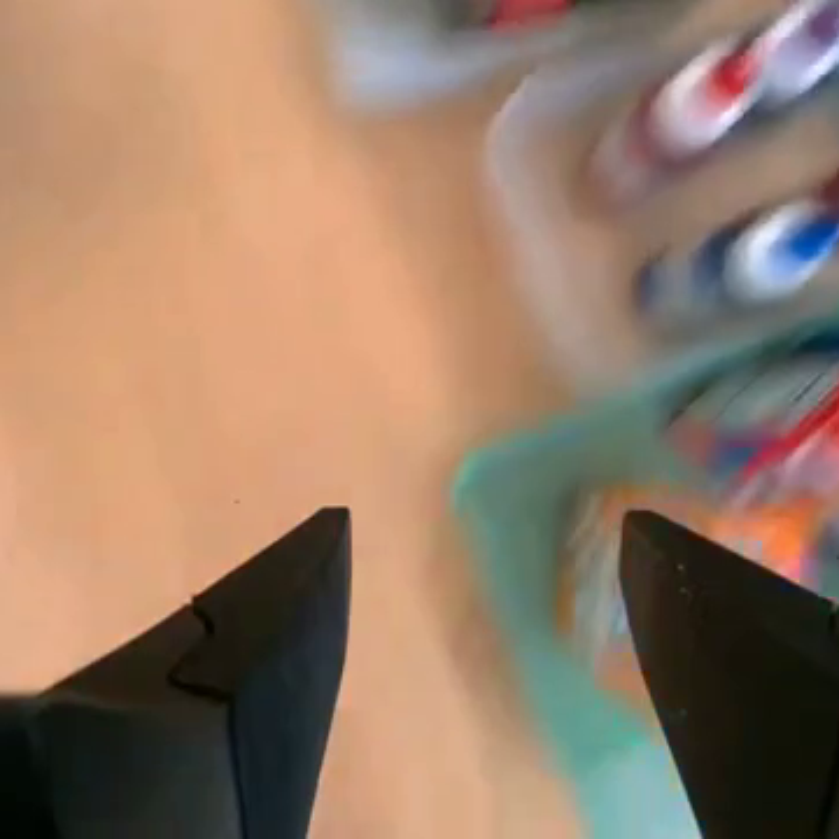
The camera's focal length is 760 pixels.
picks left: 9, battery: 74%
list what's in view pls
Two dark gripper fingers, a tan surface, a teal container with colourful contents, and a pale clear container holding white items with red and blue parts.
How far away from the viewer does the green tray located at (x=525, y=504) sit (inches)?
14 in
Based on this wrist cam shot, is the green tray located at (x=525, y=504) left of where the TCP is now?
No
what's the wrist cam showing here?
A blurry view past two dark gripper fingers of a tan surface, with a teal container of colourful items and a clear container at the right.
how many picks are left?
9 picks
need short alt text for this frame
Gripper over tan surface beside containers
